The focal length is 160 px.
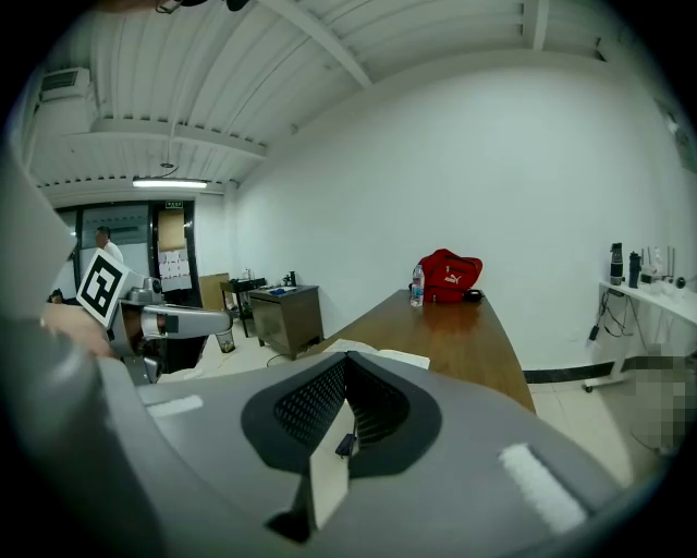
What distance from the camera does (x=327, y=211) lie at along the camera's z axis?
1528 millimetres

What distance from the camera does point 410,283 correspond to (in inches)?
46.20

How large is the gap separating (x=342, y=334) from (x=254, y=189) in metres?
2.87

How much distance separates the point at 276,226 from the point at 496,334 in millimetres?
2349

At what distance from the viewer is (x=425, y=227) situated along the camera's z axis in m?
1.05

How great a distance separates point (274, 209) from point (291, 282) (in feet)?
3.36

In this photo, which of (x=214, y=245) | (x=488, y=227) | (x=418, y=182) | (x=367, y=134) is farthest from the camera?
(x=214, y=245)

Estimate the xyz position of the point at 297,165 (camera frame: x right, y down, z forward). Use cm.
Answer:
(-59.8, -131.3, 169.0)

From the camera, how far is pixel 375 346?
0.50 metres

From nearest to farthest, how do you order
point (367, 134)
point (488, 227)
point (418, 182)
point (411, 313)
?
point (411, 313) < point (488, 227) < point (418, 182) < point (367, 134)

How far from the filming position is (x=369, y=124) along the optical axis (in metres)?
1.13

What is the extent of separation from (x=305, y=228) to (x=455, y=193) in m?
1.44

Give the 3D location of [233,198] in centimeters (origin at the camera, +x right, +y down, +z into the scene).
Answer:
(-238.3, -160.3, 283.2)

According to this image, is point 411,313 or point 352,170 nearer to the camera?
point 411,313

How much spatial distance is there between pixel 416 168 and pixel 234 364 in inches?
100.29

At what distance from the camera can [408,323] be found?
2.077 feet

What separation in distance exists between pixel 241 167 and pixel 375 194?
2.79 metres

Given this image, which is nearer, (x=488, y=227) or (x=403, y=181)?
(x=488, y=227)

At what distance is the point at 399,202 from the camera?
3.699ft

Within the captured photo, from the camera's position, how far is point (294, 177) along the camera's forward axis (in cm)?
173.9

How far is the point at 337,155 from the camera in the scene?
53.80 inches

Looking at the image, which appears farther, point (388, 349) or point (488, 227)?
point (488, 227)

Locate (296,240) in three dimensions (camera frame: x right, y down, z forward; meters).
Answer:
(-0.599, -0.415, 1.841)
